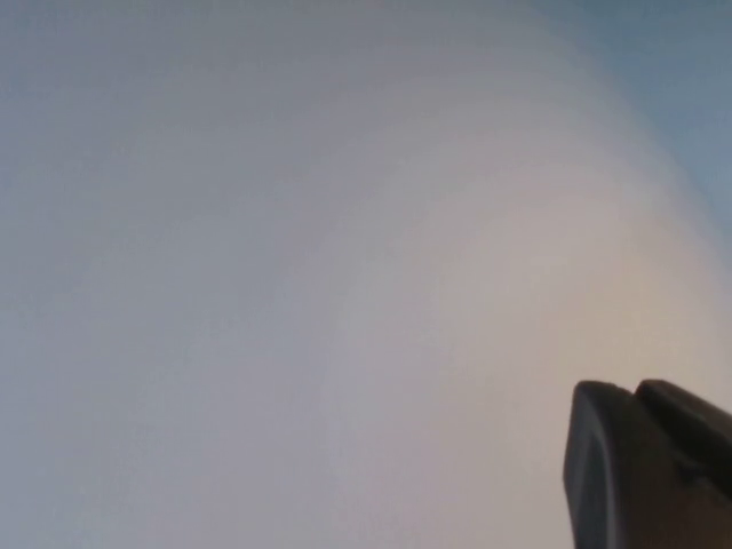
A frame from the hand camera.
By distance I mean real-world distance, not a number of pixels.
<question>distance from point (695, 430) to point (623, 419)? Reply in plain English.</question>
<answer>It comes to 0.9 centimetres.</answer>
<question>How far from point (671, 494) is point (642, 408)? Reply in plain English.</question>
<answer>About 2.5 centimetres.</answer>
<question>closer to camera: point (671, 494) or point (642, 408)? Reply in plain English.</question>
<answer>point (671, 494)</answer>
